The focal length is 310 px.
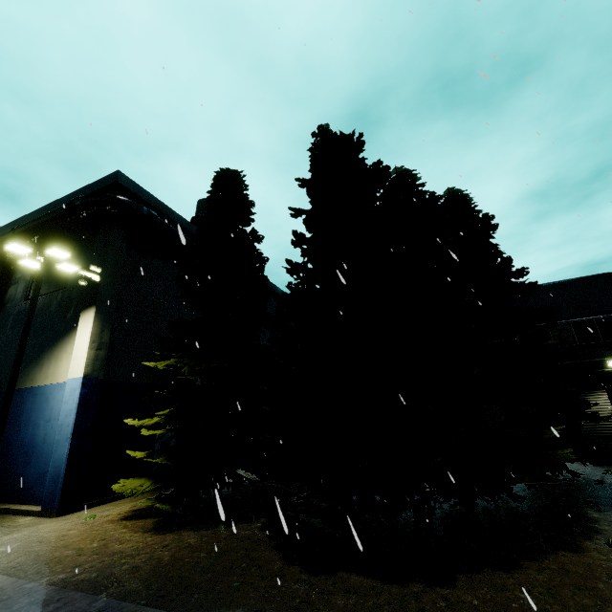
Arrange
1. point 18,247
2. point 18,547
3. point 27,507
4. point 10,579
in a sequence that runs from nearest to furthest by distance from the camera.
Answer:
point 10,579
point 18,547
point 18,247
point 27,507

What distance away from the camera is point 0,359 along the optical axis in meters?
17.2

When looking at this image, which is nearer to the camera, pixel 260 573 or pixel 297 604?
pixel 297 604

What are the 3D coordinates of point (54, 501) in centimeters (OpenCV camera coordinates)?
(-969, 752, 1177)

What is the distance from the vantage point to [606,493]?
33.8 ft

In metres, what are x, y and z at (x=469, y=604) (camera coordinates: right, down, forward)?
(2.65, 4.84, 4.95)

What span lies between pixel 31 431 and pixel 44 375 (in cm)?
260

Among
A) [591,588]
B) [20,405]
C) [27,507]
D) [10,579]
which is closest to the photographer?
[591,588]

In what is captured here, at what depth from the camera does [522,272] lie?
13828mm

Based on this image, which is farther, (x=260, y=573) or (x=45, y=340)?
(x=45, y=340)

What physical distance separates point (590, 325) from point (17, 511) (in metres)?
30.2

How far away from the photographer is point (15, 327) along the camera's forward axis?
17594 mm

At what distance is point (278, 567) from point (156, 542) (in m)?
4.08

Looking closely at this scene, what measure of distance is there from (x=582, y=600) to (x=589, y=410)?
17078mm

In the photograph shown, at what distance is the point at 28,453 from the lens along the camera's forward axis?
13945mm

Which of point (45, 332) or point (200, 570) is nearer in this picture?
point (200, 570)

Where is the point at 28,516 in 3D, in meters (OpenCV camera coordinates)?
(-10.91, 8.28, 12.02)

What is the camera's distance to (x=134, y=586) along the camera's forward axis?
6.16 metres

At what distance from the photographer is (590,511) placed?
880cm

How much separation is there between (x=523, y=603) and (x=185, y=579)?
20.4ft

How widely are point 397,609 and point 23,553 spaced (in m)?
9.84

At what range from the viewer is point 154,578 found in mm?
6461

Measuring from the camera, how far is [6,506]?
13.0 meters
